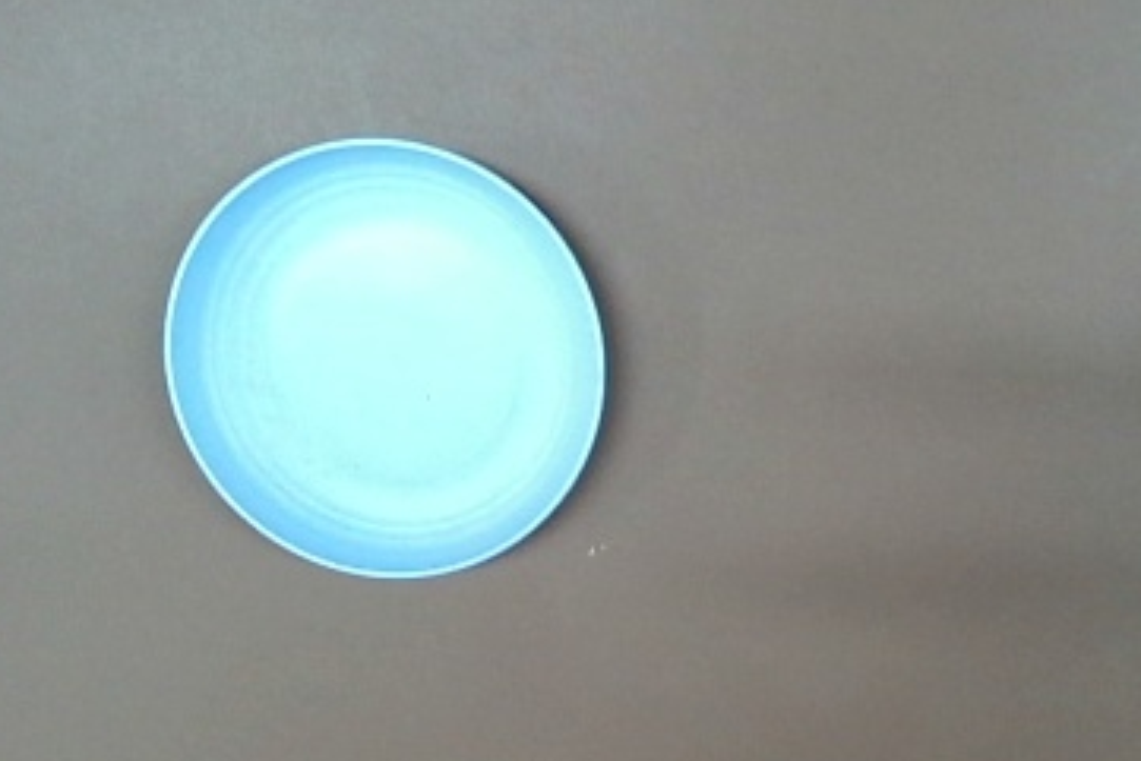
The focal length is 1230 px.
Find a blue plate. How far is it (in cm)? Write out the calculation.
Pixel: (380, 311)
Edges: (165, 358), (602, 358)
Span in pixels = 602 - 165 = 437 px
True span ≈ 19.7 cm
Depth = focal length * true span / span in pixels = 1230 * 19.7 / 437 = 55.4 cm
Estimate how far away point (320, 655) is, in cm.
61.3
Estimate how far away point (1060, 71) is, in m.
0.547
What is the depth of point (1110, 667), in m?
0.619
